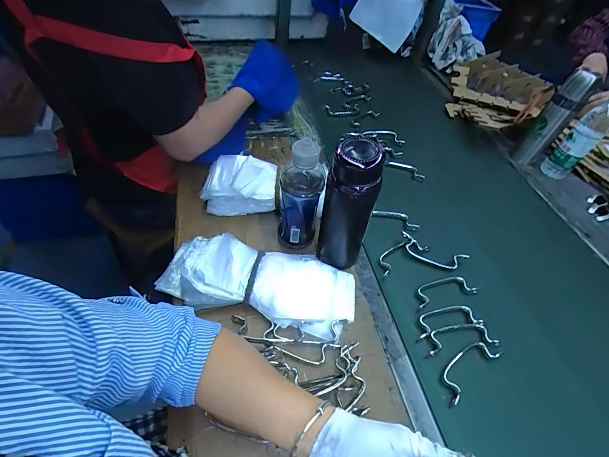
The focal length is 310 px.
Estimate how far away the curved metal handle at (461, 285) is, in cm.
55.4
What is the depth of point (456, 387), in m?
0.461
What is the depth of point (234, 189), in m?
0.591
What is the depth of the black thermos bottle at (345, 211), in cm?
49.6
